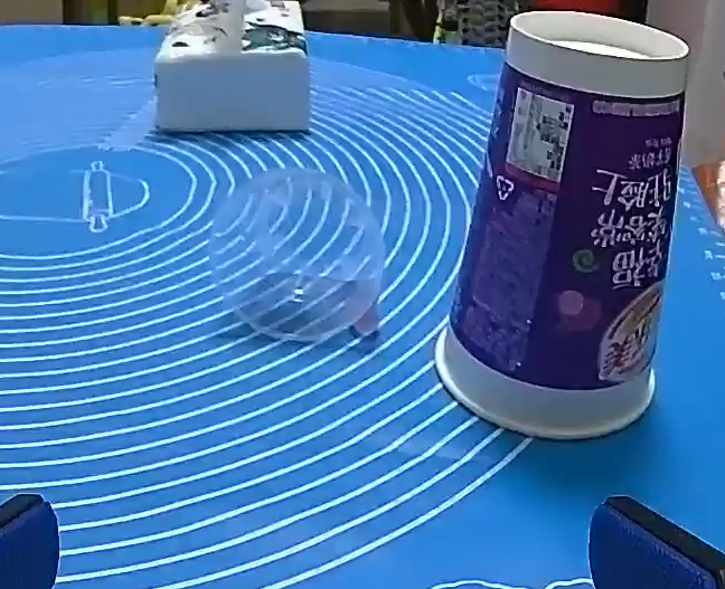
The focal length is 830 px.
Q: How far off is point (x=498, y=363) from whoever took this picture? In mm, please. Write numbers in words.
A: Two hundred fifty-eight millimetres.
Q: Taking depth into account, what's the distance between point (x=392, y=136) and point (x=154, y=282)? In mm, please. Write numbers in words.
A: One hundred ninety-three millimetres.
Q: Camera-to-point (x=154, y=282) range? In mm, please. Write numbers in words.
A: Three hundred thirty millimetres.
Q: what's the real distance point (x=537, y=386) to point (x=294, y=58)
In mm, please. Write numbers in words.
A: Two hundred sixty-nine millimetres.
